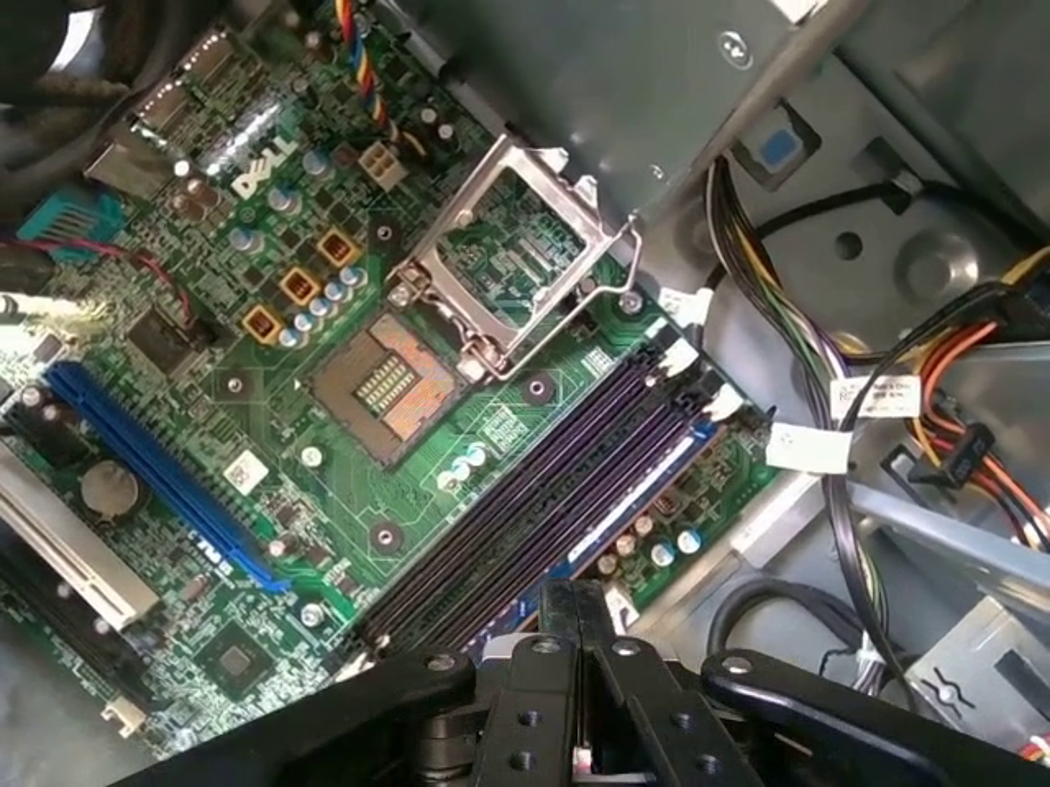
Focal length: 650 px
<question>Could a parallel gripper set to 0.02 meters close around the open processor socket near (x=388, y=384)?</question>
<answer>Nope.</answer>
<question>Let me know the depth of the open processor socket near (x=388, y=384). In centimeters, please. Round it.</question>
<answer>About 23 centimeters.</answer>
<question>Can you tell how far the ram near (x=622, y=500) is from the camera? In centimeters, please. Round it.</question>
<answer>About 21 centimeters.</answer>
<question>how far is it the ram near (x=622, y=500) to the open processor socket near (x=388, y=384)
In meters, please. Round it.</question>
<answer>About 0.09 meters.</answer>
